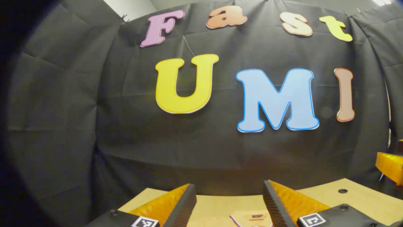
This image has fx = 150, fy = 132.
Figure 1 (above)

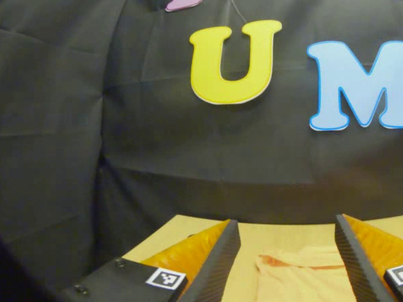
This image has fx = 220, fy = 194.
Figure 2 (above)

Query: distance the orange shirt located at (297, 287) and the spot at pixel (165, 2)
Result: I'd say 134.5 centimeters.
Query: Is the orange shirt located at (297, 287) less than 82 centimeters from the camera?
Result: yes
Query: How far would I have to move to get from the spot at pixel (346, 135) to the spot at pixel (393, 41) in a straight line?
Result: Roughly 43.4 centimeters in a straight line.
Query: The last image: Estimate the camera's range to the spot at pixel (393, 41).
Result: Approximately 42.1 centimeters.
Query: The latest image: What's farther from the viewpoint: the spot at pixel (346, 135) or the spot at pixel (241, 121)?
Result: Farther: the spot at pixel (241, 121)
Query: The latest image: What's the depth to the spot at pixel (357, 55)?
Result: The spot at pixel (357, 55) sits about 50.4 centimeters away.
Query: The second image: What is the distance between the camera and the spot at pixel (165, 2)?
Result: Roughly 87.2 centimeters from the viewpoint.
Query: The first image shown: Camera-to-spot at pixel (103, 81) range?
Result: I'd say 87.6 centimeters.
